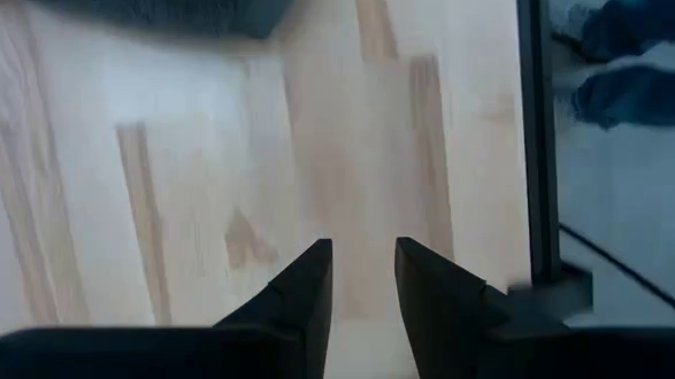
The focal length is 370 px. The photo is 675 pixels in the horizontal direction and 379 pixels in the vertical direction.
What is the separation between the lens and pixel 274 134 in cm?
20.5

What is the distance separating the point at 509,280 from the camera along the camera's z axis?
0.800ft

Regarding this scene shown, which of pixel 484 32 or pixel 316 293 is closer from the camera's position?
pixel 316 293

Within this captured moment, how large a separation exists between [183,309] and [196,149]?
88 mm

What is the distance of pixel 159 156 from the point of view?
0.19m

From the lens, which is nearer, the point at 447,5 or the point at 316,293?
the point at 316,293

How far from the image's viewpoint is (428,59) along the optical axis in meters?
0.22

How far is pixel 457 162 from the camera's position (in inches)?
9.01

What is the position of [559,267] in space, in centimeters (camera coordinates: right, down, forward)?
(15.0, 5.2, 25.0)

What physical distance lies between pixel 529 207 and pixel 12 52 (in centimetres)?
30.0

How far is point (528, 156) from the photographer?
23.9 cm

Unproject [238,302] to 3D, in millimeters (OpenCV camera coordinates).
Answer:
(-56, 64, 209)

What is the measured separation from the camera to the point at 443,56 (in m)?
0.22

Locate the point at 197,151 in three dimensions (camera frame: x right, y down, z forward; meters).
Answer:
(-0.075, -0.020, 0.198)

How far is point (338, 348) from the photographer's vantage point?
22.4 cm

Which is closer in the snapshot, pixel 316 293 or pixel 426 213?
pixel 316 293

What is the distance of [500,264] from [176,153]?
0.21 meters

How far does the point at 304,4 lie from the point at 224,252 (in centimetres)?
14.3

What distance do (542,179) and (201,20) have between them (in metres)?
0.23

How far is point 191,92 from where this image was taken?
0.20 m

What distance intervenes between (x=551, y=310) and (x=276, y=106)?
220mm
